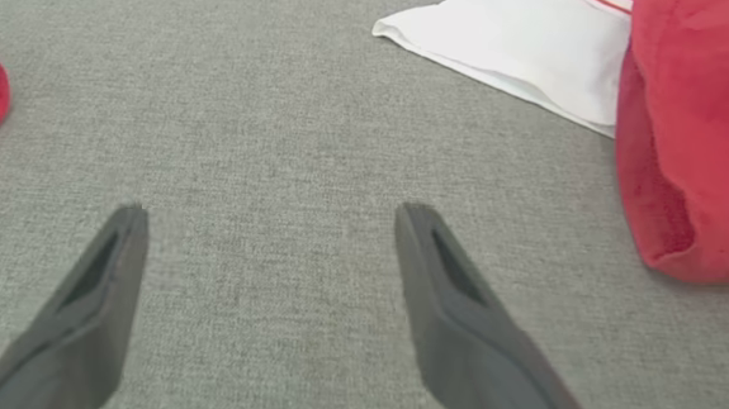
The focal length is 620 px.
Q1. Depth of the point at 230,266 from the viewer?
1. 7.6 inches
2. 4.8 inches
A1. 1

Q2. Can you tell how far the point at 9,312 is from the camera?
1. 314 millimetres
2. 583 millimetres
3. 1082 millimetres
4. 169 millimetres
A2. 4

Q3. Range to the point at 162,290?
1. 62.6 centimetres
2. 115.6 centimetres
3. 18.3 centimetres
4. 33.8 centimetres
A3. 3

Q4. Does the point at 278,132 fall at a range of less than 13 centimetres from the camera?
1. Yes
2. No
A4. 2

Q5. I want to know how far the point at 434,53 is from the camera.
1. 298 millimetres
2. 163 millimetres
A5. 1

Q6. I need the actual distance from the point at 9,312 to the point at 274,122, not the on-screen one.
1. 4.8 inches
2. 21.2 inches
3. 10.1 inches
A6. 1

